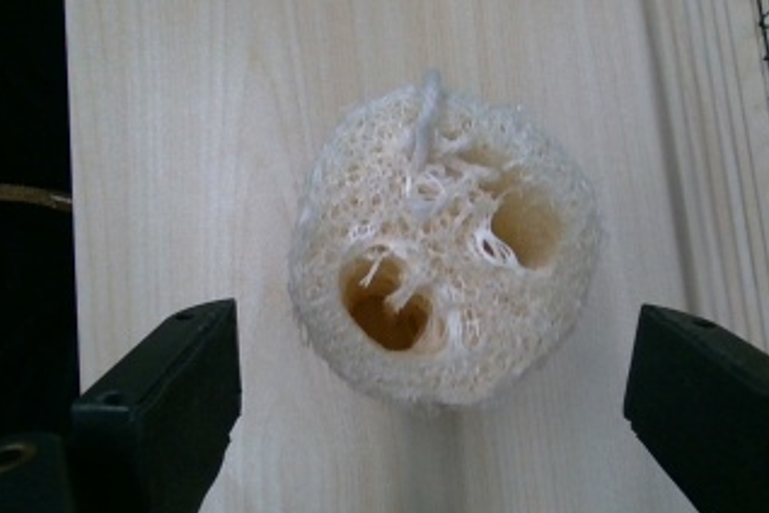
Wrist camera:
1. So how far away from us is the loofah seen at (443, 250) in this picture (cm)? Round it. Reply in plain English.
In this image, the depth of the loofah seen at (443, 250) is roughly 10 cm.
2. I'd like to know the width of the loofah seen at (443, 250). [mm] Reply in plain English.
A grasp on the loofah seen at (443, 250) requires a jaw opening of about 57 mm.
